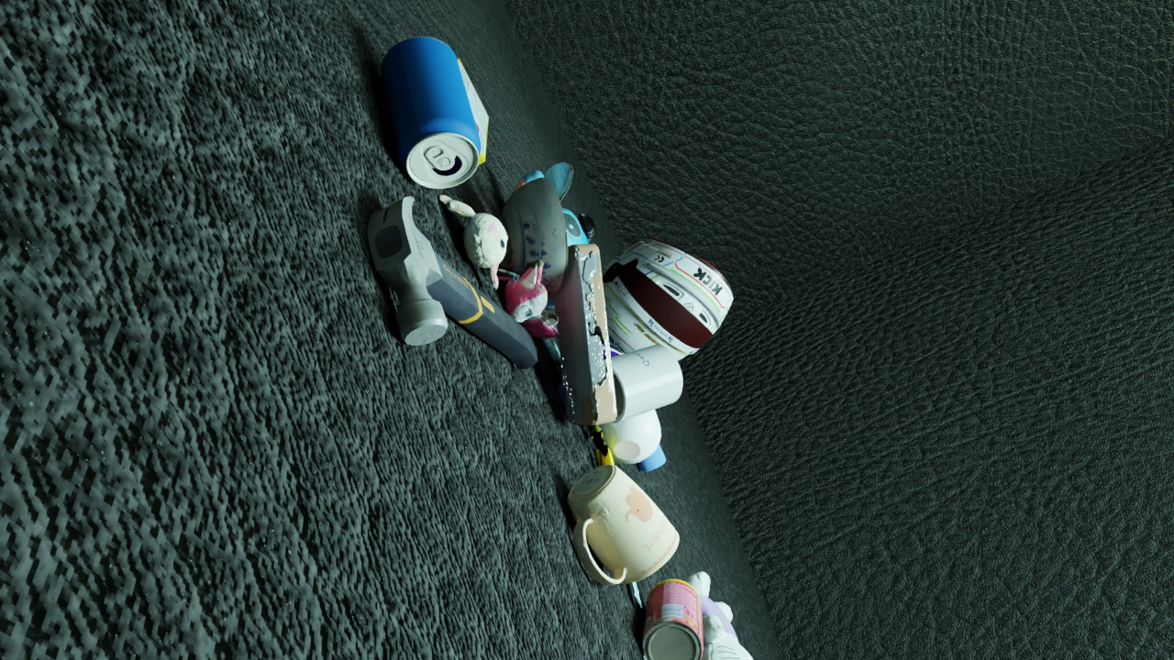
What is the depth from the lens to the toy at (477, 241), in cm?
90.3
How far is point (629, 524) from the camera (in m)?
0.825
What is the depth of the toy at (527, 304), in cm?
97.1
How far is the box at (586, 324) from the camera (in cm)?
103.8
